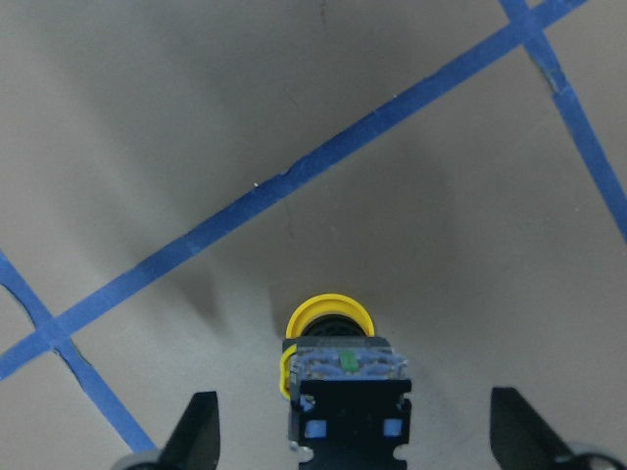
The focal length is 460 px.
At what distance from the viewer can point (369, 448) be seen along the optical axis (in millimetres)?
138

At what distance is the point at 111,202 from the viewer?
7.70 inches

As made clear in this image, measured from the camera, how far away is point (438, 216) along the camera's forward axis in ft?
0.67

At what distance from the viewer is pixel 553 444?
0.347ft

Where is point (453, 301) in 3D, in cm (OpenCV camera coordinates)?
(6.1, 3.1, 21.2)

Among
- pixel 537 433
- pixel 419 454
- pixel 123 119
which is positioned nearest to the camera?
pixel 537 433

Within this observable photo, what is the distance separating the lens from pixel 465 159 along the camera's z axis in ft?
0.66

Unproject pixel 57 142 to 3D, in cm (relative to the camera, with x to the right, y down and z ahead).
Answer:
(-11.0, -3.8, 19.0)

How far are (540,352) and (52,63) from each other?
0.25 m

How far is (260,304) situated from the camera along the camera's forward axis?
0.678ft

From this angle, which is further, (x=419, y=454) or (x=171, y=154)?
(x=419, y=454)

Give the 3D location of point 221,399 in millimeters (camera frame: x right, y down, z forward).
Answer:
(-46, 77, 214)

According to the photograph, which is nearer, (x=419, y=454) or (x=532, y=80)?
(x=532, y=80)

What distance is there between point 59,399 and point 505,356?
208 mm

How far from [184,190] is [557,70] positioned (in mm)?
168

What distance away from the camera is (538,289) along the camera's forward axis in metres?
0.21

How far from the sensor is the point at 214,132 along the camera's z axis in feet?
0.63

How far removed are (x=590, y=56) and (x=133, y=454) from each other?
0.900ft

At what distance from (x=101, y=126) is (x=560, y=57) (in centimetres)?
19.7

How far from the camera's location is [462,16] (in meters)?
0.19

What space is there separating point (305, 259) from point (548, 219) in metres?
0.11

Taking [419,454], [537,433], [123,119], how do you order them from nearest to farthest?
1. [537,433]
2. [123,119]
3. [419,454]
